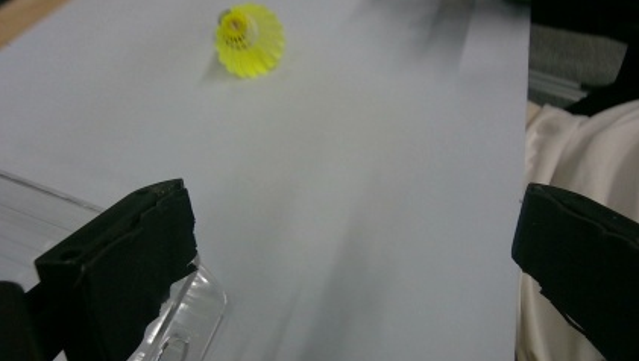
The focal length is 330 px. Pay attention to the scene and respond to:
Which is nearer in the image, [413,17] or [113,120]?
[113,120]

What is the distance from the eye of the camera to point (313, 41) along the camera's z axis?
1.130ft

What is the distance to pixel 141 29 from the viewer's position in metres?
0.342

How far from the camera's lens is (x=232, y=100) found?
29.8 centimetres

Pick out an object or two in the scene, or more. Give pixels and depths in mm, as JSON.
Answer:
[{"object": "box", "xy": [181, 317], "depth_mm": 204}]

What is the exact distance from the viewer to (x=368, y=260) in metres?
0.229

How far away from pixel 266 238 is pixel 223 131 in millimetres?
105

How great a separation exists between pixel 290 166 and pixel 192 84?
0.130 metres

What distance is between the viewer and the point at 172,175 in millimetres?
256

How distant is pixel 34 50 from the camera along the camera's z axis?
317 mm

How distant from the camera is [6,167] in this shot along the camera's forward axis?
252 mm

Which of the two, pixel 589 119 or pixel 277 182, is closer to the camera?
pixel 277 182

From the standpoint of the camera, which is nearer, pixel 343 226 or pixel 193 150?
pixel 343 226

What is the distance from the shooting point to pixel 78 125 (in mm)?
276

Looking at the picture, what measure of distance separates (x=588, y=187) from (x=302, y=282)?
0.777 ft

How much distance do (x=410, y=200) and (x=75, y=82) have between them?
1.034ft

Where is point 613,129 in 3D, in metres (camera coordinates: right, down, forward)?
(0.248, -0.043, 0.275)

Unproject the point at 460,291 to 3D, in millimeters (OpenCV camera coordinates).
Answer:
(95, 75, 220)
